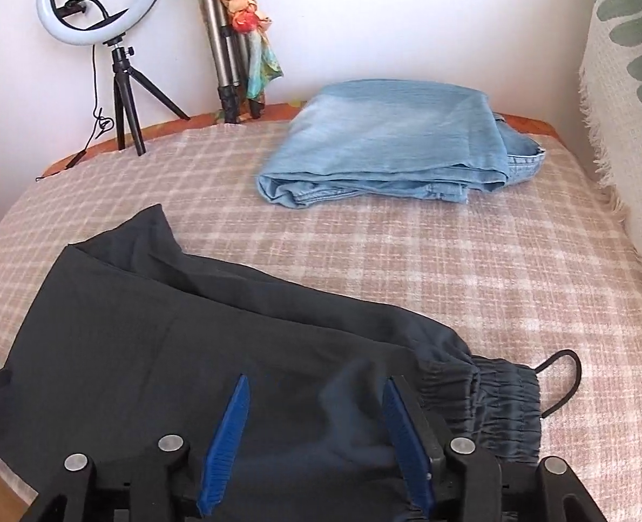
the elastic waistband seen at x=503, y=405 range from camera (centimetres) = 15.5
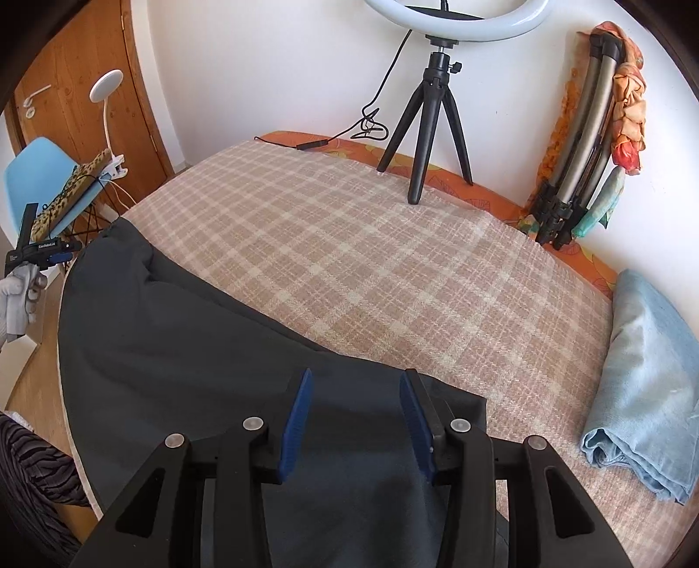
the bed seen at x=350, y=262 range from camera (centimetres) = 25.8
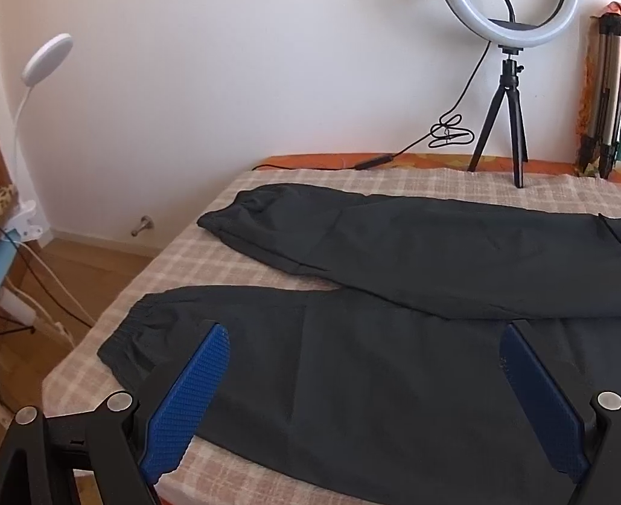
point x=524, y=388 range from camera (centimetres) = 8.2
